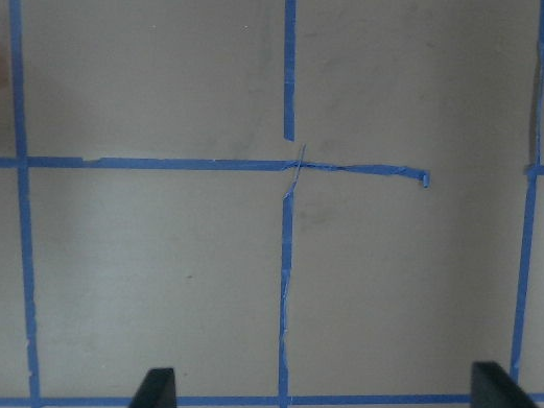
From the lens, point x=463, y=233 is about 46.7 centimetres away.
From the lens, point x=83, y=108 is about 44.1 centimetres away.
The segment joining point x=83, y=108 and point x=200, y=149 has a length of 11.1 centimetres.
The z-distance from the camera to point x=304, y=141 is 45.1 centimetres.
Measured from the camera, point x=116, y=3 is 43.0 centimetres away.
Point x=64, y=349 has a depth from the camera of 46.9 centimetres.
